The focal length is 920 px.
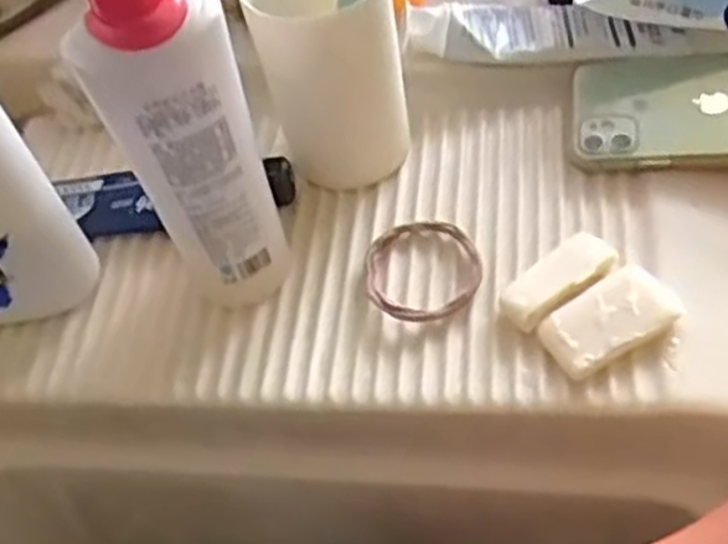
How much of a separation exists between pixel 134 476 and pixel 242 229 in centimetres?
14.7

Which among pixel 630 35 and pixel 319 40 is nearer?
pixel 319 40

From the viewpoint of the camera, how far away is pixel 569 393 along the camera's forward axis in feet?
1.312

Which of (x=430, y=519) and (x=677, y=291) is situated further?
(x=430, y=519)

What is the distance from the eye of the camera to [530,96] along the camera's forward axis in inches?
20.84

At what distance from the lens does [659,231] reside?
0.443m

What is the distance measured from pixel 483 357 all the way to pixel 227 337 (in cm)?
12.3

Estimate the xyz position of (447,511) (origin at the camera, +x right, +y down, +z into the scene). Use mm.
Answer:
(42, 120, 456)

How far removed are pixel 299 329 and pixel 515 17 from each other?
229 mm

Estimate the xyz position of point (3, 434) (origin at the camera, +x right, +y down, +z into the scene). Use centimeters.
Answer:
(-17.7, 8.0, 46.2)

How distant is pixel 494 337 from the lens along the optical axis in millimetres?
425

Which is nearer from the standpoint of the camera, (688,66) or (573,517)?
(573,517)

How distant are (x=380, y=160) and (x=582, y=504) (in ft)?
0.664

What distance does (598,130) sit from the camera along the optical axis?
1.568 feet

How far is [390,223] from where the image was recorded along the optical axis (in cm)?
47.3

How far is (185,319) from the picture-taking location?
45.6cm

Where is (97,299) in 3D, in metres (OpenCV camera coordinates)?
(-0.133, 0.014, 0.469)

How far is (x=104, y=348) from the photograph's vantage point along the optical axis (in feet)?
1.482

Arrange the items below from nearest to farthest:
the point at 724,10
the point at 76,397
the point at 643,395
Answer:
1. the point at 643,395
2. the point at 76,397
3. the point at 724,10

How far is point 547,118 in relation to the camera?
0.502 meters

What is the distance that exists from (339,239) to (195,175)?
0.371 feet

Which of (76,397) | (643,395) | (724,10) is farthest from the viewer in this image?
(724,10)

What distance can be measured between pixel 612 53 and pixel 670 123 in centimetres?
6.5
